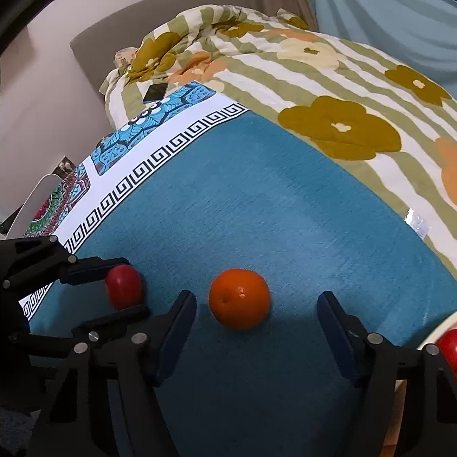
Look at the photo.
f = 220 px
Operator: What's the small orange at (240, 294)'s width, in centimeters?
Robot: 3 centimeters
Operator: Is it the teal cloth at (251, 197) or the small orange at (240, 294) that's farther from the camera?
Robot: the teal cloth
